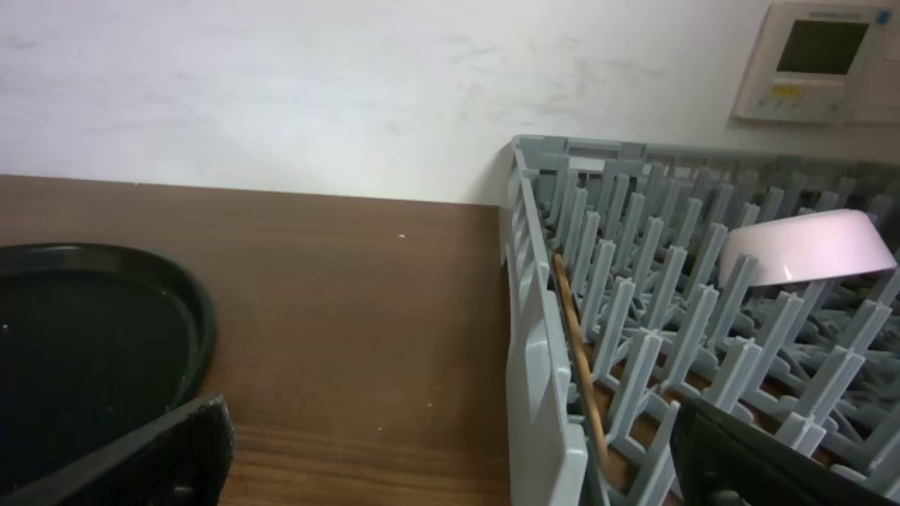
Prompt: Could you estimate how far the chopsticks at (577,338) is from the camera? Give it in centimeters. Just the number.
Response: 35.0

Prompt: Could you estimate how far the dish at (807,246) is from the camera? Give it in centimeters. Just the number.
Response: 33.2

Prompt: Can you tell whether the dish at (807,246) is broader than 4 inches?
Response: No

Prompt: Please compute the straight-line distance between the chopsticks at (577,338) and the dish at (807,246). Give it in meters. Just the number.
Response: 0.180

